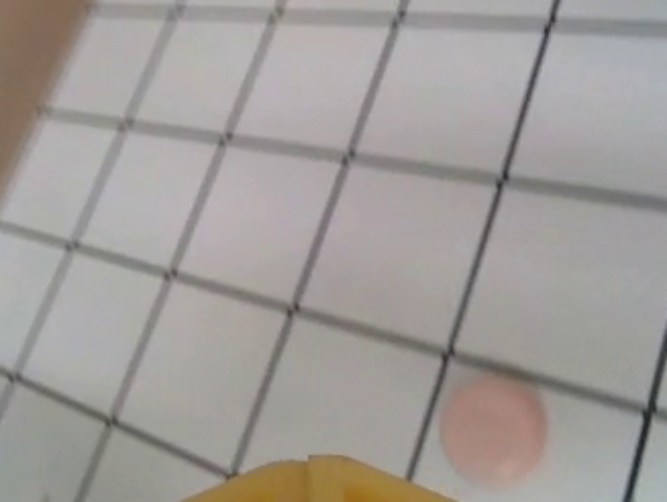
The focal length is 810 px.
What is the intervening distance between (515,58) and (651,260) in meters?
0.145

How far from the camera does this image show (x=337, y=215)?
1.602 ft

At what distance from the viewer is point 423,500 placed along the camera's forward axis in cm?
8.0

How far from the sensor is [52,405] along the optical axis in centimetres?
53.6

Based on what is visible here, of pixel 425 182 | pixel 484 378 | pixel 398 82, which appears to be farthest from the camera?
pixel 398 82

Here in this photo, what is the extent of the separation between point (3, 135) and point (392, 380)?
426 millimetres

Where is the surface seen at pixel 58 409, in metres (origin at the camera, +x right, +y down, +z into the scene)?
(-0.184, 0.105, 0.533)

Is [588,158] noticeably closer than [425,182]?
Yes

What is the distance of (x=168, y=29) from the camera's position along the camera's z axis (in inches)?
24.39

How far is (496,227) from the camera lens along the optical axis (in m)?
0.440

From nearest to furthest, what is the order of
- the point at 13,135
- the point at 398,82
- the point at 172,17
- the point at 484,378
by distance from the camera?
1. the point at 484,378
2. the point at 398,82
3. the point at 172,17
4. the point at 13,135

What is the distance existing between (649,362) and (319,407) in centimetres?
17.2

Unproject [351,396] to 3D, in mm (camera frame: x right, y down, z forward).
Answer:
(9, 79, 444)

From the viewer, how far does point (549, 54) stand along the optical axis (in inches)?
18.14

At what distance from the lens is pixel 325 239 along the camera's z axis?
486 mm

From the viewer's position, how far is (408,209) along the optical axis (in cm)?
46.8

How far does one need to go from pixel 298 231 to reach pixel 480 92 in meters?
0.136

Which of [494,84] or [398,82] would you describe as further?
[398,82]

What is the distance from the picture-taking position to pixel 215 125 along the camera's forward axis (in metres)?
0.560

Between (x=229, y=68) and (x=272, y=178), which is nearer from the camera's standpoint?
(x=272, y=178)

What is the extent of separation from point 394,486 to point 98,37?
2.096 feet

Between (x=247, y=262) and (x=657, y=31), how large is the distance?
10.64 inches

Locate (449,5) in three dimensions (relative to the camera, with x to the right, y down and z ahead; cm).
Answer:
(7.3, -15.5, 50.5)
